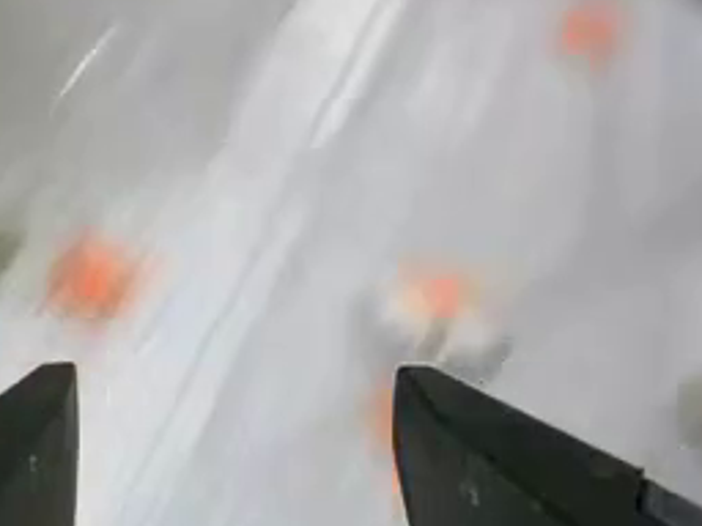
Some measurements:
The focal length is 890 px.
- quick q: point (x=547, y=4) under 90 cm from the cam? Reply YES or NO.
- YES
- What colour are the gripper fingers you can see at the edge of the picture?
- Black or very dark grey
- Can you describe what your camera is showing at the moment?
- The view is very blurry, with dark gripper fingers at the bottom edge in front of a pale grey, streaky surface or sheet dotted with several fuzzy orange spots.
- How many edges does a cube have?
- Twelve edges
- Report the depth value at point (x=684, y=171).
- Maybe 46.7 cm.
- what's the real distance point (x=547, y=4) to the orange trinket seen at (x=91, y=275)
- It comes to 30.6 cm.
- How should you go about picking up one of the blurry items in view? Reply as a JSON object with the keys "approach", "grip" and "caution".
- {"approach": "move slowly and get a sharper view before closing in", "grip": "close the fingers gently, since the item's material is unclear", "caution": "avoid snagging or dragging the pale surface around it"}
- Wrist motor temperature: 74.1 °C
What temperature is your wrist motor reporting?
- My wrist motor is reporting 74.1 °C.
